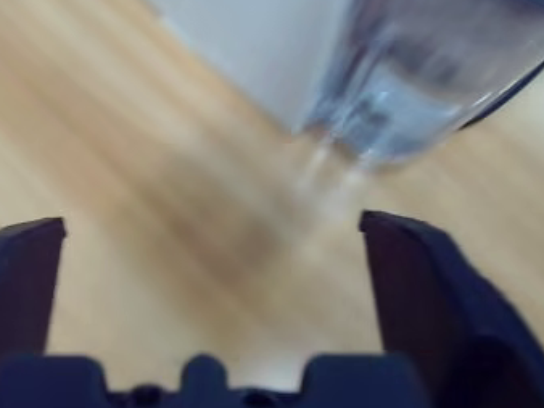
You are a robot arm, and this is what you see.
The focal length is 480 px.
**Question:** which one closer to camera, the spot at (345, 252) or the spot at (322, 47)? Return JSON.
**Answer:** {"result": "spot at (322, 47)"}

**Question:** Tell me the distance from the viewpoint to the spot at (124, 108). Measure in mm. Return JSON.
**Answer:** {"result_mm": 311}

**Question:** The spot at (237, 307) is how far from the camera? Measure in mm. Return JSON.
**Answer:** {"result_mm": 289}

